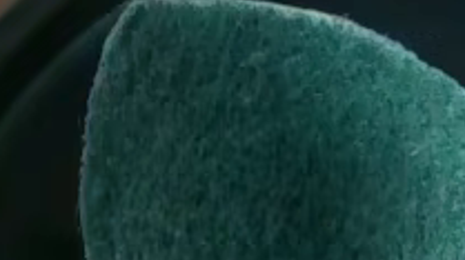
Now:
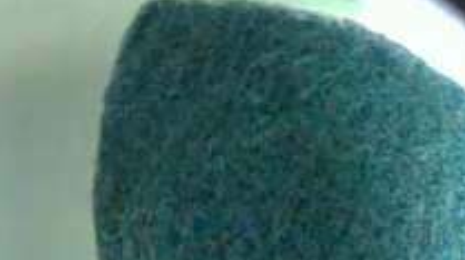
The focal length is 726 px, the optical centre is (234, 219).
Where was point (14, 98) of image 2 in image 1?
hidden
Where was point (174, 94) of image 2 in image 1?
moved
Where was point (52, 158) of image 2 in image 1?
out of view
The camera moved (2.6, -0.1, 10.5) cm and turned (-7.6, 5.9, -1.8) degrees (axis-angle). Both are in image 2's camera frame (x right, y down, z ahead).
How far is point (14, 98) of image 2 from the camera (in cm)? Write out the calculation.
In image 1: hidden, so can't triangulate
Depth by eye ≈ 12.3 cm
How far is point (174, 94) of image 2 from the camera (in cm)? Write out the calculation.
In image 1: it moved, so can't triangulate
Depth by eye ≈ 8.8 cm
